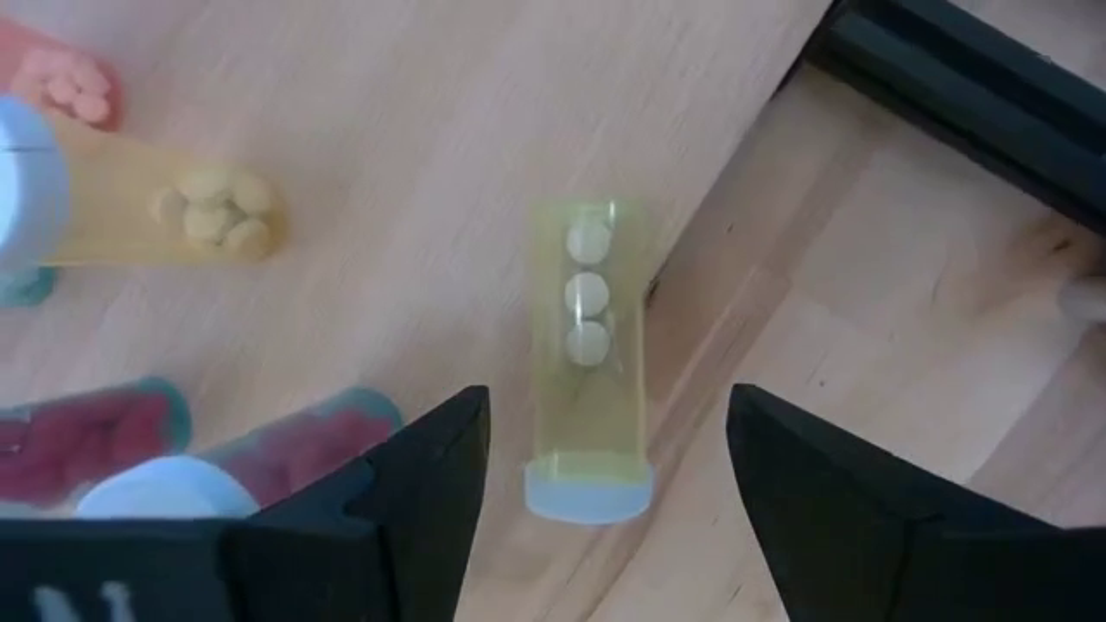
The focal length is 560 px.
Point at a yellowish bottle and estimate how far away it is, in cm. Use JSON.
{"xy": [584, 355], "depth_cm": 13.1}
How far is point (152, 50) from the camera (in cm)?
13.5
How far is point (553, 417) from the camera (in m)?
0.14
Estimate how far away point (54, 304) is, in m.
0.14
